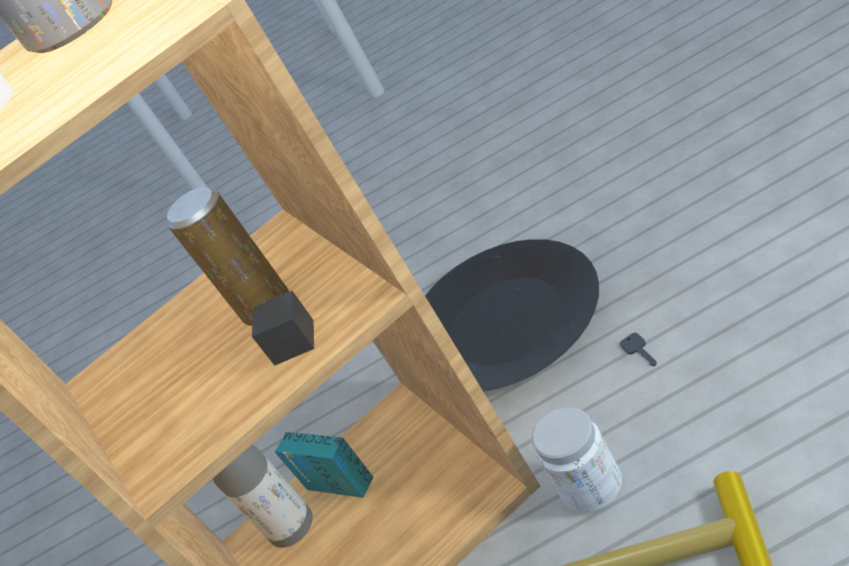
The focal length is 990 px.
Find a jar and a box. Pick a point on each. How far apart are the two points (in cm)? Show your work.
Jar: at (577, 459), depth: about 95.1 cm
Box: at (325, 463), depth: about 110.4 cm
Difference in the image plane: about 25.8 cm
Depth difference = 110.4 - 95.1 = 15.3 cm
Distance = sqrt(difference in the image plane^2 + depth difference^2) = sqrt(25.8^2 + 15.3^2) = 30.0 cm
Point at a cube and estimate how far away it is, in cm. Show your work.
Location: (283, 328)
Opposite edges: (270, 299), (295, 356)
Apparent span = sqrt((295 - 270)^2 + (356 - 299)^2) = 62 px
Physical span: about 5.5 cm
Depth = focal length * physical span / apparent span = 990 * 5.5 / 62 = 87.8 cm
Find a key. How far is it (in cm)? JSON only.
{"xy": [637, 346], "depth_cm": 113.2}
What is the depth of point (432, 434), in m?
1.157
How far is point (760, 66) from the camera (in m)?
1.415
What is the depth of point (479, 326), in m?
1.270
